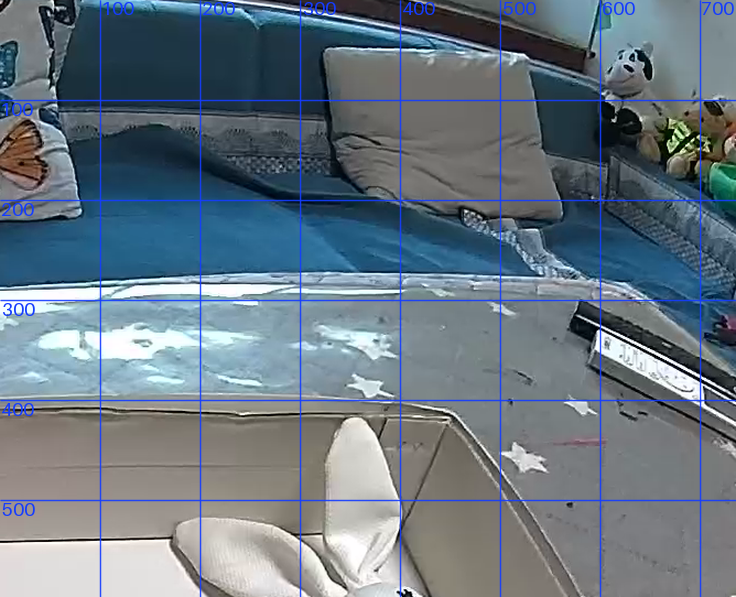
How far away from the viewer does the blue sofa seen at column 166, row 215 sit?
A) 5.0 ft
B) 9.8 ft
A
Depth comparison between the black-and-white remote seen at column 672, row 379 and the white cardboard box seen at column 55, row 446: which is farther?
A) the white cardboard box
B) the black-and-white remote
B
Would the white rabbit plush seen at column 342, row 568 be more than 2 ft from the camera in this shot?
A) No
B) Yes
A
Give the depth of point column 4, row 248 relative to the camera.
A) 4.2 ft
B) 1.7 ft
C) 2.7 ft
A
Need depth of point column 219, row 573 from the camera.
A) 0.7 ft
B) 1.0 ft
B
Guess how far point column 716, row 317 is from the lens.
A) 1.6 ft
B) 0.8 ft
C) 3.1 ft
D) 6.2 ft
D
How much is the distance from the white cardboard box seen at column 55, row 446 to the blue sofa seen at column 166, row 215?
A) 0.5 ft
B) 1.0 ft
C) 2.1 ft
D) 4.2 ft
D
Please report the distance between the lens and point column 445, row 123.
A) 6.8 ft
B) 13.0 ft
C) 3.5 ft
A
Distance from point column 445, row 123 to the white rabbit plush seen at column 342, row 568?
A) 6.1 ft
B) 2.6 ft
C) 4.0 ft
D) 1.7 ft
A
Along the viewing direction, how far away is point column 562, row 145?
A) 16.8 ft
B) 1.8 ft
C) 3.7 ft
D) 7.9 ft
D
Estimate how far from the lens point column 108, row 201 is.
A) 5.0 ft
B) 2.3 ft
A
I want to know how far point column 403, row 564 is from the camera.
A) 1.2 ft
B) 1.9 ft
A
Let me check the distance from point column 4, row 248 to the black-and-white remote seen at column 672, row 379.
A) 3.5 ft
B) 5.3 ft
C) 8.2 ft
A
